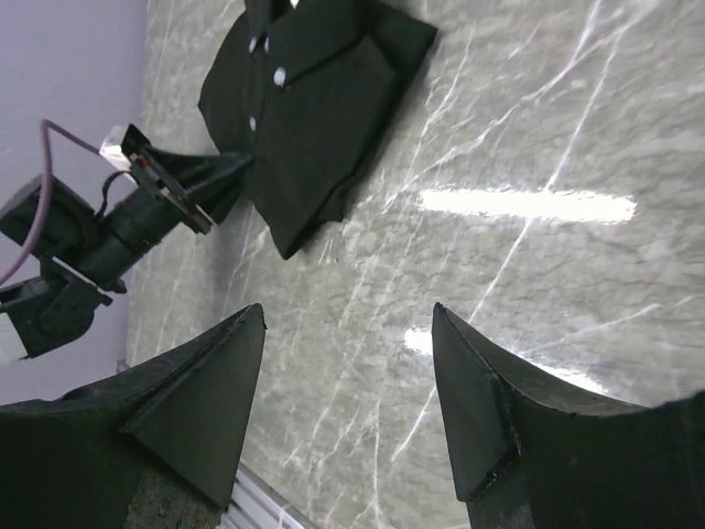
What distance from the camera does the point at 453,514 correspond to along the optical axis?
0.31 metres

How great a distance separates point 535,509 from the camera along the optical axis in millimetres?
66

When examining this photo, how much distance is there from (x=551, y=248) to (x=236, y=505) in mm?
463

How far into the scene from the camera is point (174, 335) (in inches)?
24.63

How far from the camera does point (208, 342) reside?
0.355 ft

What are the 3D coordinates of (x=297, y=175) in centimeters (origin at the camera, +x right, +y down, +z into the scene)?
(-5.4, -7.4, 36.9)

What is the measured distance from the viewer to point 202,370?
3.69 inches

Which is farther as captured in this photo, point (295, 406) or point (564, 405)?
point (295, 406)

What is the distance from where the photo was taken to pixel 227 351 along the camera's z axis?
11.1 cm

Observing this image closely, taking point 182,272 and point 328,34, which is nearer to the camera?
point 328,34

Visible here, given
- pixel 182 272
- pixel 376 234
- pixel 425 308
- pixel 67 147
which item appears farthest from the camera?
pixel 67 147

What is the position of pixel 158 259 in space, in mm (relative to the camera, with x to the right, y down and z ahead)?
(-315, -4, 669)

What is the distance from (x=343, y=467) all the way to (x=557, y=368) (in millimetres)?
220

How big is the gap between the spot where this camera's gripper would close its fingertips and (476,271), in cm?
17.2

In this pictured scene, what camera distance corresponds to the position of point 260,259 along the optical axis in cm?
47.7

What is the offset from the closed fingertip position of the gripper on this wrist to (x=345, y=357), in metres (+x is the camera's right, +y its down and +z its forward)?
(-0.009, 0.066, 0.237)

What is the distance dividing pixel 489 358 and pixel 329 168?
0.911 feet

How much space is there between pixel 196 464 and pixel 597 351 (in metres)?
0.23

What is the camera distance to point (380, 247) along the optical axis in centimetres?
35.9

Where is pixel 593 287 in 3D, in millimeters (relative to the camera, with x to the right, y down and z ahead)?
(134, 14, 248)

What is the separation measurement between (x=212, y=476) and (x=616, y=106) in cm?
26.6

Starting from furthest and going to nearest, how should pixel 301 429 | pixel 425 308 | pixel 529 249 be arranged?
pixel 301 429
pixel 425 308
pixel 529 249

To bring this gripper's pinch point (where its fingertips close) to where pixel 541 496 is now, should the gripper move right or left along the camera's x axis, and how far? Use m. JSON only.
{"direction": "right", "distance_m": 0.032}

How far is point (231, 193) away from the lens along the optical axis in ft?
1.52

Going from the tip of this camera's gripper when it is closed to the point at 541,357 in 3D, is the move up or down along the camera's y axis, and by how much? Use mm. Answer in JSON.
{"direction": "down", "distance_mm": 41}

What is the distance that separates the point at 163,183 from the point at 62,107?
381mm
